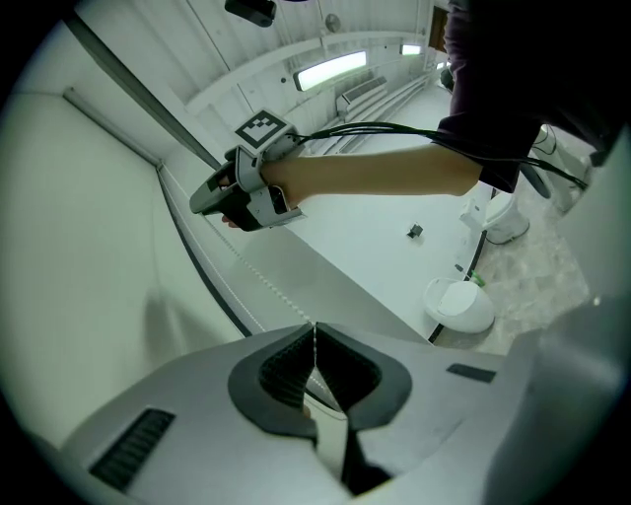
depth of the spot at (443, 240)
Round it. Answer in a sentence. -> It's about 1.6 metres away.
Distance from the spot at (330, 173) to the spot at (381, 141)? Round it. Tell me briefly. -> Around 2.8 metres.
Could you check if the spot at (403, 307) is closer to the camera than 0.7 metres? Answer yes or no. -> No
Who's closer to the camera, the spot at (381, 141) or the spot at (330, 173)? Tell me briefly. -> Should be the spot at (330, 173).
Checking: how far is the spot at (443, 240) from the spot at (372, 263)? Round it. Answer in a sentence. -> My estimate is 1.0 metres.
Give me the range from the camera to the spot at (336, 212). Round it. Answer in a sentence. -> The spot at (336, 212) sits about 2.0 metres away.
